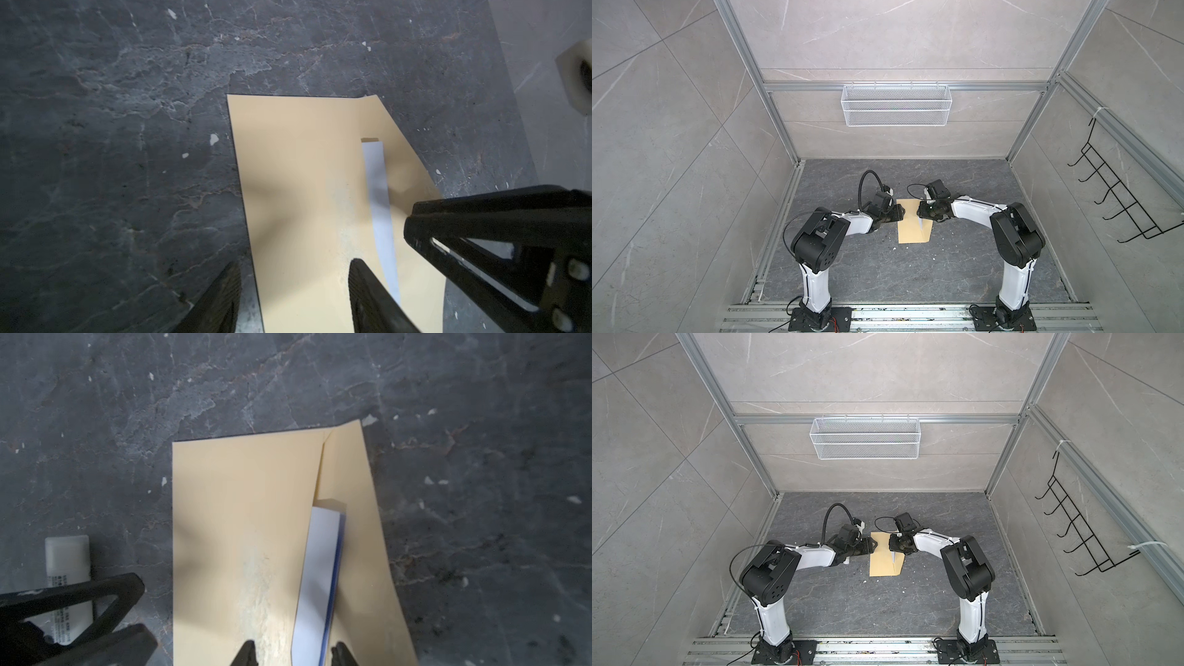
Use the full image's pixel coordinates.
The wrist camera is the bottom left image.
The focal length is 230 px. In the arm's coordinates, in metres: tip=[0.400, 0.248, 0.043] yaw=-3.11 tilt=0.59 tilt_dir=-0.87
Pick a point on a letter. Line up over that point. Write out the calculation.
Letter: at (317, 581)
Spot straight below the gripper: (311, 623)
Offset right in the image ≈ 0.004 m
Offset up in the image ≈ 0.021 m
Image right, in the arm's axes = (cos(yaw), sin(yaw)) = (cos(-3.11), sin(-3.11)) = (-1.000, -0.032)
Image up, in the arm's axes = (-sin(yaw), cos(yaw)) = (0.032, -1.000)
Move = offset right × image right + offset up × image up = 0.004 × (-1.000, -0.032) + 0.021 × (0.032, -1.000) = (-0.003, -0.021) m
New position = tip + move = (0.400, 0.248) + (-0.003, -0.021) = (0.397, 0.227) m
Length of the move = √((-0.003)² + (-0.021)²) = 0.021 m
Lined up to begin with (within 0.02 m)? 0.021 ≥ 0.02, so no
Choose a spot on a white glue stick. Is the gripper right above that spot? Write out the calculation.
White glue stick: at (67, 571)
Spot straight below the gripper: (311, 623)
Offset right in the image ≈ -0.193 m
Offset up in the image ≈ 0.014 m
Image right, in the arm's axes = (cos(yaw), sin(yaw)) = (cos(-3.11), sin(-3.11)) = (-1.000, -0.032)
Image up, in the arm's axes = (-sin(yaw), cos(yaw)) = (0.032, -1.000)
Move = offset right × image right + offset up × image up = -0.193 × (-1.000, -0.032) + 0.014 × (0.032, -1.000) = (0.193, -0.008) m
New position = tip + move = (0.400, 0.248) + (0.193, -0.008) = (0.593, 0.240) m
Length of the move = √(0.193² + (-0.008)²) = 0.193 m
Lined up (within 0.02 m)? 0.193 ≥ 0.02, so no
